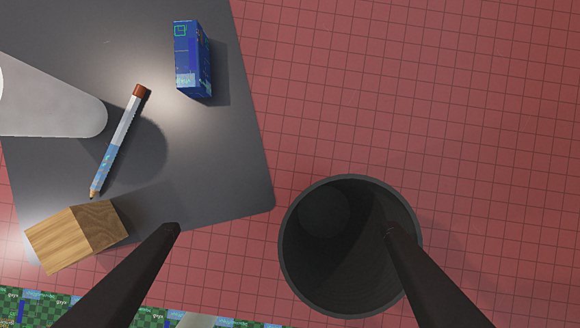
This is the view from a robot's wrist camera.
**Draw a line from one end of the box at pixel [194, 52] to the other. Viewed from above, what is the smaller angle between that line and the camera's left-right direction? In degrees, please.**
87°

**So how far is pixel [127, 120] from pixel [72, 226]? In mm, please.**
110 mm

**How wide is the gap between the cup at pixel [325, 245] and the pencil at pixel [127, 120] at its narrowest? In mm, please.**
193 mm

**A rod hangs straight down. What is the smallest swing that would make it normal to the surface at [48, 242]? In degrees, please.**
0°

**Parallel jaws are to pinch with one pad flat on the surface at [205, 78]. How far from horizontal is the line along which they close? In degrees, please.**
0°

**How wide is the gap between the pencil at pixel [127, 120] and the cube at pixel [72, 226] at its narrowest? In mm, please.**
7 mm

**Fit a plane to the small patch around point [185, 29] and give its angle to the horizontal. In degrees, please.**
0°

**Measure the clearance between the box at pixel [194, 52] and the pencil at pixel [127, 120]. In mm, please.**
44 mm

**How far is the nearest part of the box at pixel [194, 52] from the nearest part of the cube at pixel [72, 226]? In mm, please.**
139 mm

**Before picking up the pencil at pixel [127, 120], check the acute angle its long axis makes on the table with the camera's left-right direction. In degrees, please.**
66°

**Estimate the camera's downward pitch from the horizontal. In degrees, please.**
89°

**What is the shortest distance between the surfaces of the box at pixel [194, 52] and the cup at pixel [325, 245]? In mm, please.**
137 mm

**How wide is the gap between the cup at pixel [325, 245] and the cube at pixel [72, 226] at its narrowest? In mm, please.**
173 mm

